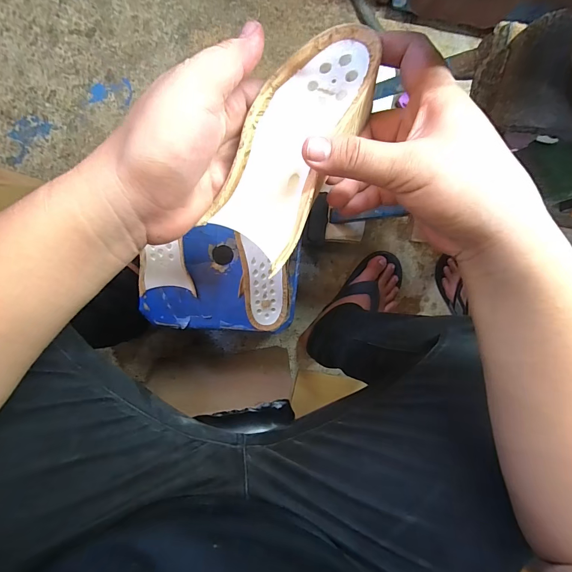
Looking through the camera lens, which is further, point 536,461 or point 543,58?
point 543,58

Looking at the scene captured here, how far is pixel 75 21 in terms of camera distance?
638mm

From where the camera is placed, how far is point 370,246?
2.566 feet

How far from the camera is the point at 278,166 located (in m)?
0.242

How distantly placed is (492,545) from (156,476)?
1.025ft

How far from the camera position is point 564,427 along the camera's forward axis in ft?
0.723

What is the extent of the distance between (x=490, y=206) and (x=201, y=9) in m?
0.732

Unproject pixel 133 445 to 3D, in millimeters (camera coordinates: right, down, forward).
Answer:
(-154, 160, 339)

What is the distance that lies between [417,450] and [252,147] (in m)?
0.309

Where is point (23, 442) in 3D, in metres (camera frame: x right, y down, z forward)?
(-0.212, 0.126, 0.270)

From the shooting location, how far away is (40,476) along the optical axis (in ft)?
0.911

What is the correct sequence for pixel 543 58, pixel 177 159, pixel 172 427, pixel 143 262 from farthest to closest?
1. pixel 143 262
2. pixel 172 427
3. pixel 543 58
4. pixel 177 159

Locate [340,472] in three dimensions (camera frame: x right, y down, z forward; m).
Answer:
(0.055, 0.190, 0.347)

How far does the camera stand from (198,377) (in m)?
0.662

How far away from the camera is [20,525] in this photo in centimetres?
26.3

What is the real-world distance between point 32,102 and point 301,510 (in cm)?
84.0

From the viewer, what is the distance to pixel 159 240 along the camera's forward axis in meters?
0.221

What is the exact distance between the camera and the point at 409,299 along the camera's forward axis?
0.822 m

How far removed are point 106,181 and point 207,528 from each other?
0.262 metres

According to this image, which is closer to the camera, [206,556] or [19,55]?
[206,556]

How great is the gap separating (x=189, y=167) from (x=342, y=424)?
0.318 metres

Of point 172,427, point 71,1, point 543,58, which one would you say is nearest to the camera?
point 543,58

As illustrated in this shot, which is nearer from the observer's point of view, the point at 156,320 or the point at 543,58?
the point at 543,58
